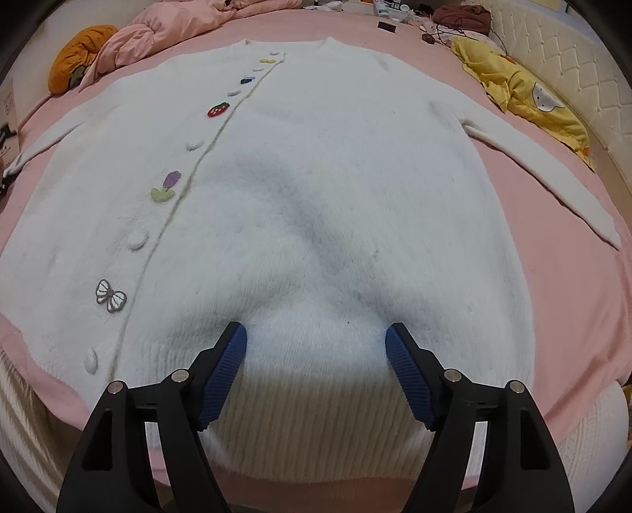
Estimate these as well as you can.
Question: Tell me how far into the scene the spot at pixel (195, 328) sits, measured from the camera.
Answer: Looks like 10.3cm.

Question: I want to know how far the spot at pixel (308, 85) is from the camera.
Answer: Depth: 21.3cm.

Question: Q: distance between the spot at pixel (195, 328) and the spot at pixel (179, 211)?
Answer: Looks like 7.5cm.

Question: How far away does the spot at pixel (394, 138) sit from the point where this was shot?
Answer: 17.7cm from the camera.

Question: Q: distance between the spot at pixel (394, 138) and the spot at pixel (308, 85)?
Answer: The distance is about 12.2cm.

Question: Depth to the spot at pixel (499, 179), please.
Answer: It's about 18.6cm away.

